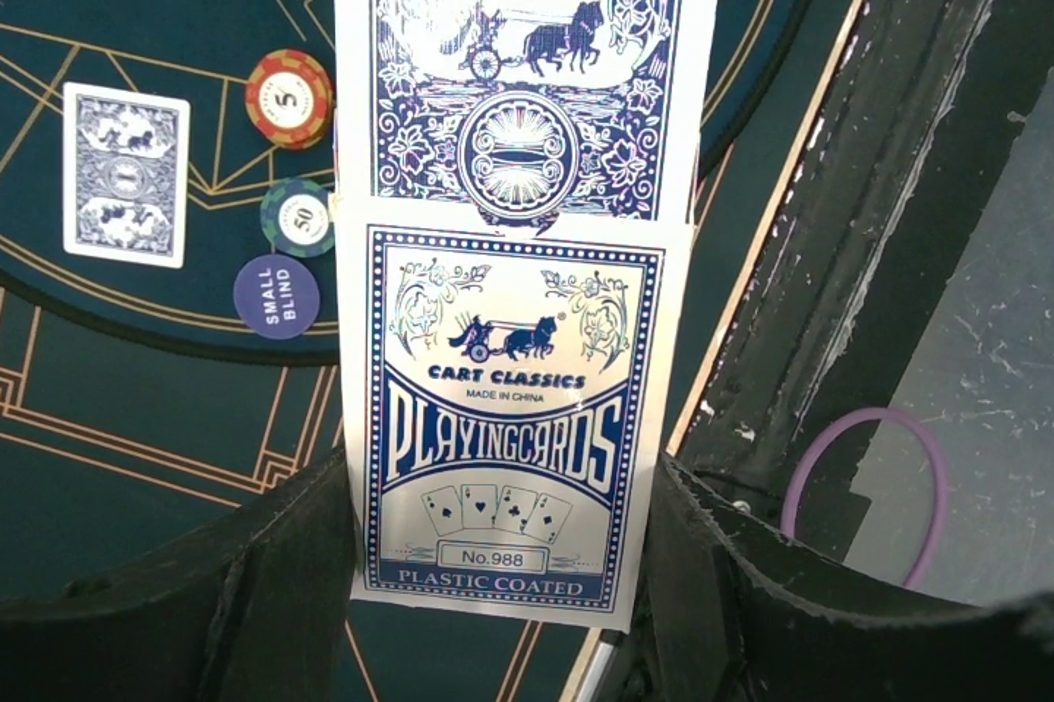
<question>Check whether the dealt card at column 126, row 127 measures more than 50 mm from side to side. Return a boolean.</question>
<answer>true</answer>
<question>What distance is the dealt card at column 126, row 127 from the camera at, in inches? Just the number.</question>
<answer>12.9</answer>
